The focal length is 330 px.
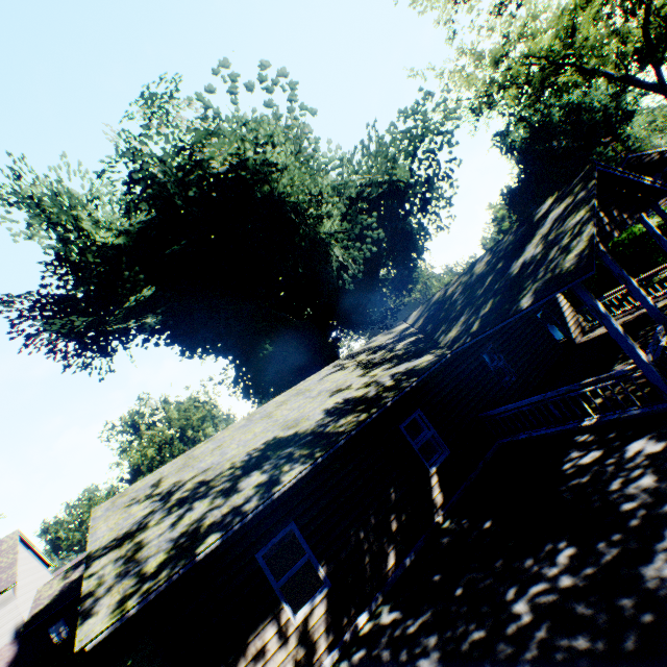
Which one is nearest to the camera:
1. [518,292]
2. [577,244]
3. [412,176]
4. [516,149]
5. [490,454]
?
[577,244]

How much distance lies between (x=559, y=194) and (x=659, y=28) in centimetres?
2092

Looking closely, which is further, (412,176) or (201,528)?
(412,176)

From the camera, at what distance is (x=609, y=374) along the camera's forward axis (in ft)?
26.2

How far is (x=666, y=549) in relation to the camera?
4754 mm

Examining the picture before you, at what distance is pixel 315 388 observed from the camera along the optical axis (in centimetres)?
1298

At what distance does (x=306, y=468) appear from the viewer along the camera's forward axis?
7148mm

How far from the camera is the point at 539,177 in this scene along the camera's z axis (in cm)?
7212

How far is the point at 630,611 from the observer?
14.3 feet

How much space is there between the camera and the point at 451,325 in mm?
11734

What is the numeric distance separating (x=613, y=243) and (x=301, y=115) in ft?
64.7

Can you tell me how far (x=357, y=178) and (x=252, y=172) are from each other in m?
7.32

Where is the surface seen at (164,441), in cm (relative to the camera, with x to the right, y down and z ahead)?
(-2303, 1467, 4534)

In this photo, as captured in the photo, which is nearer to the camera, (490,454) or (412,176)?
(490,454)

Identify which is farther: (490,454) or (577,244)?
(490,454)

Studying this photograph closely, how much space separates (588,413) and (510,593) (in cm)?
585

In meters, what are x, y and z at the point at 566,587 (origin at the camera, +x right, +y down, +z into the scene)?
(3.63, 3.95, 5.20)

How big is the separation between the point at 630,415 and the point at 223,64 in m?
26.4

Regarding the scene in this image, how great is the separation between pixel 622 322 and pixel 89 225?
24868mm

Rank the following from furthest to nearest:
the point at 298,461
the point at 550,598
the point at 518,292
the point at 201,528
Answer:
the point at 518,292 → the point at 298,461 → the point at 201,528 → the point at 550,598

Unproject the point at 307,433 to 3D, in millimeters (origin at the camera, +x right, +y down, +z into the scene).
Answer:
(-678, 2642, 8852)

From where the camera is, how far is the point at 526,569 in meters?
5.97

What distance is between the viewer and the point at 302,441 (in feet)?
27.8
